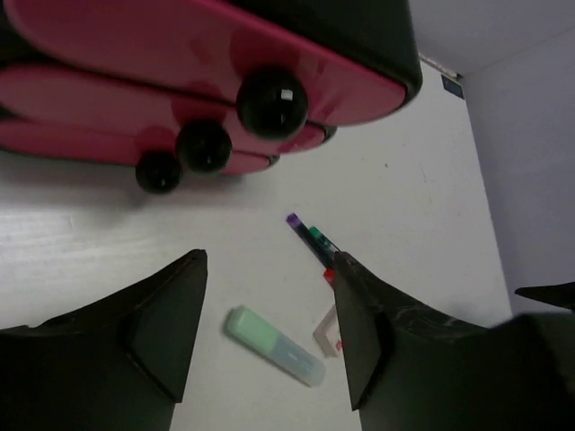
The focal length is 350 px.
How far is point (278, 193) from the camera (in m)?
0.354
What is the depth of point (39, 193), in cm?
21.9
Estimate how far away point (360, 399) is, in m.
0.099
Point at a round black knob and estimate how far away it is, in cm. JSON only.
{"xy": [272, 98], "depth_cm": 14.2}
